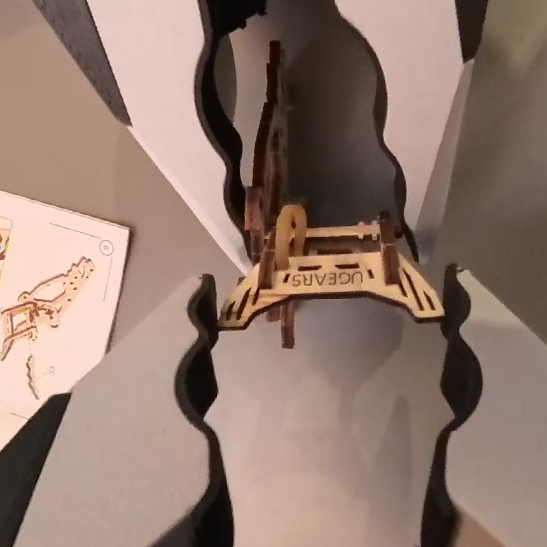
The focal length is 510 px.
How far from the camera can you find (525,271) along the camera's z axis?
0.180m

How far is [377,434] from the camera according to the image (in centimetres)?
19.3

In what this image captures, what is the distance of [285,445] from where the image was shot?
0.203m

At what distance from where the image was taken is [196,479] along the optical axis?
73mm

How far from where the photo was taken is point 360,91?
196mm

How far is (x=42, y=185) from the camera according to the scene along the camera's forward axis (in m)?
0.229

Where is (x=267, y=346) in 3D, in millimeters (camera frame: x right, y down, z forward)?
(-1, 31, 205)

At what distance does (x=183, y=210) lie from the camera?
0.700 ft

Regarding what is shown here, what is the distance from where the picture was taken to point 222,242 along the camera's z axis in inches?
6.48

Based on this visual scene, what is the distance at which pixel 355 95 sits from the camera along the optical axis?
19.6 cm
